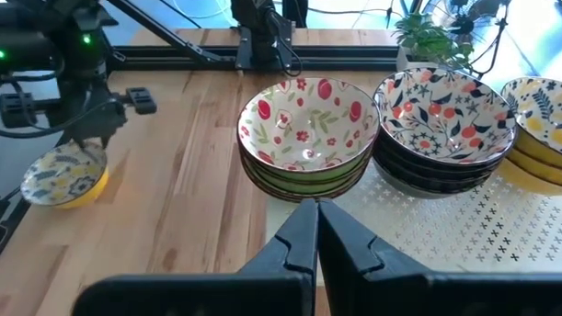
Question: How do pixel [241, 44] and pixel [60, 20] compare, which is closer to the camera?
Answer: It's pixel [60, 20].

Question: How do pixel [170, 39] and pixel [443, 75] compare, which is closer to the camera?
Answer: It's pixel [443, 75].

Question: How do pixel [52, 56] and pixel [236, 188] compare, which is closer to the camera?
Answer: It's pixel [52, 56].

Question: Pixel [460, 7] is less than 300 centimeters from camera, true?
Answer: Yep.

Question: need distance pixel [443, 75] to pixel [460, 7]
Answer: Somewhere around 206.4 centimeters.

